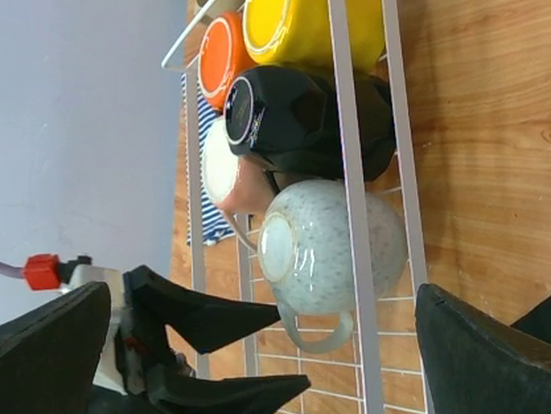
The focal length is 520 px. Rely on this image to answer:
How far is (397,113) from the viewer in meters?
0.369

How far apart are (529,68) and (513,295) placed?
0.152 metres

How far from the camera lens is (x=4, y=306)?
83.9 centimetres

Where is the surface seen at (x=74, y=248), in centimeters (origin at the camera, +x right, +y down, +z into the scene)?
(-34.5, 7.1, 88.4)

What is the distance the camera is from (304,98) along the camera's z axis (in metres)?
0.346

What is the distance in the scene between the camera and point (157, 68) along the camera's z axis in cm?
92.7

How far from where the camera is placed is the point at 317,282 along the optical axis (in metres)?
0.331

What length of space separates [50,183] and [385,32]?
2.177 ft

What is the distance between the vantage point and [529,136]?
1.110 ft

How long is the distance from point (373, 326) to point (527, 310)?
0.107 metres

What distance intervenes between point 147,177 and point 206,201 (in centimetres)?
21.9

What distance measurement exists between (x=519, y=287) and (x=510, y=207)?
0.180 ft

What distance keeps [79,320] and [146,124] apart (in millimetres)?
836

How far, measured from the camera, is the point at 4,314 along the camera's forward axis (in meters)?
0.840

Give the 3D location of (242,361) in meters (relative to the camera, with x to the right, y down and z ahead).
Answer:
(-0.043, 0.203, 0.668)

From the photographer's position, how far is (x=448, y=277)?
390 mm

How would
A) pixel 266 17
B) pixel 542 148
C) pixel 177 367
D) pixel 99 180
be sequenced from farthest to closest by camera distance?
1. pixel 99 180
2. pixel 266 17
3. pixel 177 367
4. pixel 542 148

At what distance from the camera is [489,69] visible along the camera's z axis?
1.207 feet

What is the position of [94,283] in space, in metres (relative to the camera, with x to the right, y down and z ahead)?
(-0.052, 0.022, 0.146)

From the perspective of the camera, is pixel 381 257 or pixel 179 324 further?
pixel 179 324

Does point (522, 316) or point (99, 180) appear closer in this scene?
point (522, 316)

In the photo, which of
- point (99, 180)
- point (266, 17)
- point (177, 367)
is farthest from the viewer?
point (99, 180)
